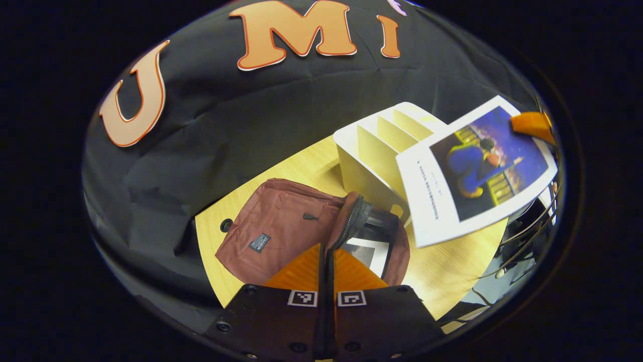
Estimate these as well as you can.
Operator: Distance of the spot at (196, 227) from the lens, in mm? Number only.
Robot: 452
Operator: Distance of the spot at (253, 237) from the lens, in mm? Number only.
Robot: 315
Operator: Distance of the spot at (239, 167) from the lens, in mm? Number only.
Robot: 479
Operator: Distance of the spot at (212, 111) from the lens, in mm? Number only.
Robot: 287
